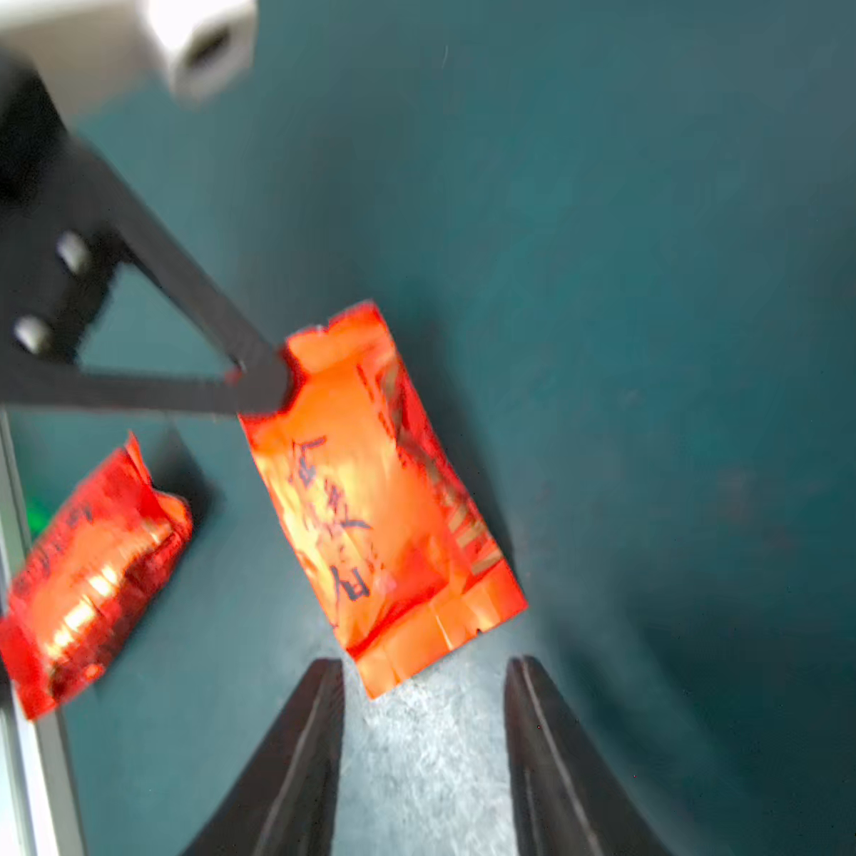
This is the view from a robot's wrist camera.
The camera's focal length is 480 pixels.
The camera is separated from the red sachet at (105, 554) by 193 mm.
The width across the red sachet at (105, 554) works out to 55 mm.
